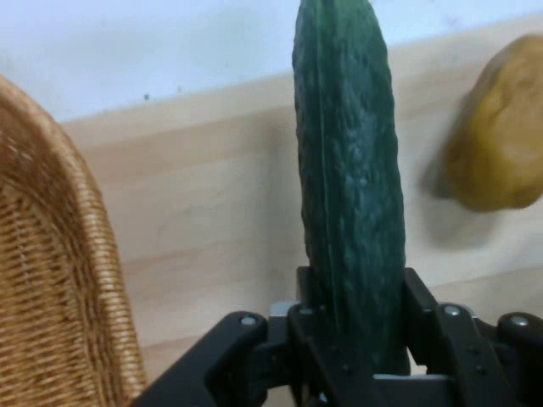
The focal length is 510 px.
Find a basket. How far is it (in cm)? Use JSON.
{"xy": [70, 351], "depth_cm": 27.8}
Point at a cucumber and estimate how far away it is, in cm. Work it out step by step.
Position in the image: (345, 133)
Opposite edges: (302, 190), (400, 183)
Apparent size = √((400 - 302)² + (190 - 183)²) = 98 px
True size ≈ 3.0 cm
Depth = focal length · true size / apparent size = 510 · 3.0 / 98 = 15.6 cm
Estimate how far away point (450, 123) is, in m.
0.296
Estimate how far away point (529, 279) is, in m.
0.277
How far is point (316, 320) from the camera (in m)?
0.129
